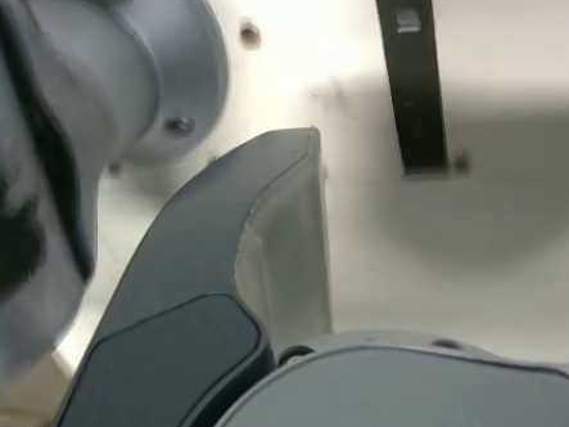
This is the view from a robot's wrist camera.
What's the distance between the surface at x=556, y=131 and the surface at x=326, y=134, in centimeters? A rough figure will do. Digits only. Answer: 9
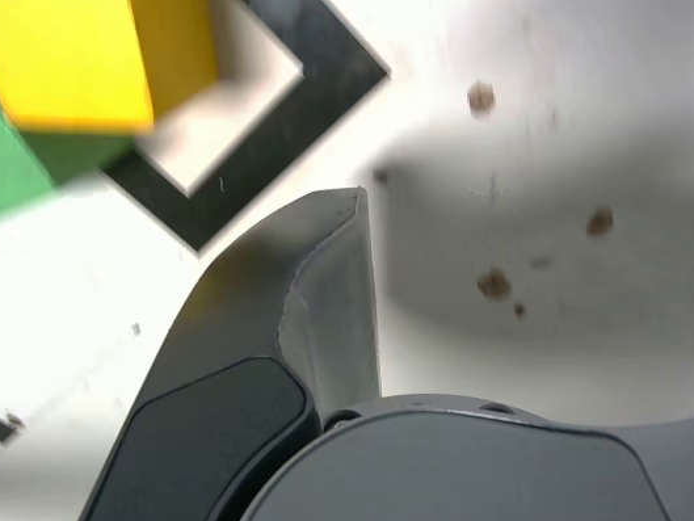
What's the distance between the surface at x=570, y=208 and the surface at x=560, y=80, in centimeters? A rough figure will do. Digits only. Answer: 4
